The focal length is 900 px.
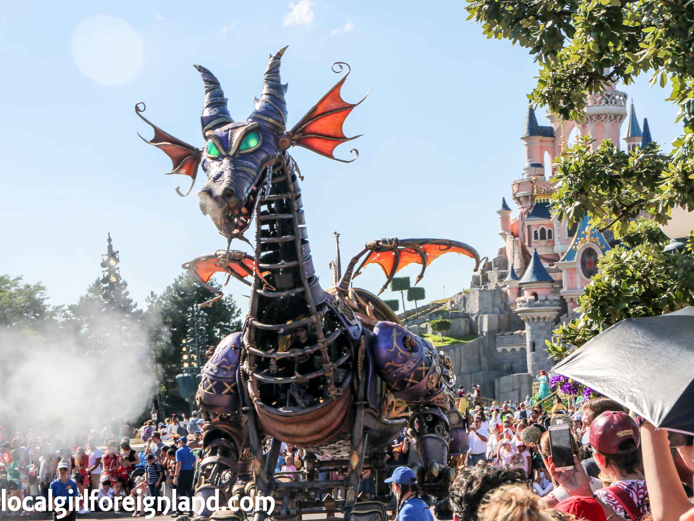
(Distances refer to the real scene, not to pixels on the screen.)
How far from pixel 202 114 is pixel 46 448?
39.2ft

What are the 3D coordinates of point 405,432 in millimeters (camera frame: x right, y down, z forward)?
(694, 2059, 10802)

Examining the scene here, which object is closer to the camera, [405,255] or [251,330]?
[251,330]

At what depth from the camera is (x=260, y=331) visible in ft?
23.3

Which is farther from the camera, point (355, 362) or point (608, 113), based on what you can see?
point (608, 113)

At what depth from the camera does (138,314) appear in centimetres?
5002

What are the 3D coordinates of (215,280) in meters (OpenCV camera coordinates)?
(-6.45, 0.98, 44.25)

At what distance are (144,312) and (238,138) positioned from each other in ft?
147

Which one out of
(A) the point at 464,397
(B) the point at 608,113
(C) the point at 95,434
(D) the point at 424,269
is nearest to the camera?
(D) the point at 424,269

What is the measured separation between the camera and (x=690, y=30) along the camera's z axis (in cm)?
600

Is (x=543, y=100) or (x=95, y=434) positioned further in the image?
(x=95, y=434)

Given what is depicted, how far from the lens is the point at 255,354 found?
22.8 ft

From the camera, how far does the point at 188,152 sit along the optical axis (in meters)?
7.39

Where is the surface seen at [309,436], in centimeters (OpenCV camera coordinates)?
(-29, 138, 707)

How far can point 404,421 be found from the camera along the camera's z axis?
8.01 meters

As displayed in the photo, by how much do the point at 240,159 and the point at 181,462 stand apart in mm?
7414

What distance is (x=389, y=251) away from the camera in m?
8.71

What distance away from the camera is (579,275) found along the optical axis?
56.4 m

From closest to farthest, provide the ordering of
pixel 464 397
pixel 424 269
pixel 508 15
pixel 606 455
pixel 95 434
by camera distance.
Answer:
1. pixel 606 455
2. pixel 508 15
3. pixel 424 269
4. pixel 464 397
5. pixel 95 434

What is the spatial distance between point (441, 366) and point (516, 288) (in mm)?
60372

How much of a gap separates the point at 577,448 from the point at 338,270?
5.17m

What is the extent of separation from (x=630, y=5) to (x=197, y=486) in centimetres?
546

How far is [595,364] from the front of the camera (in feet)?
11.9
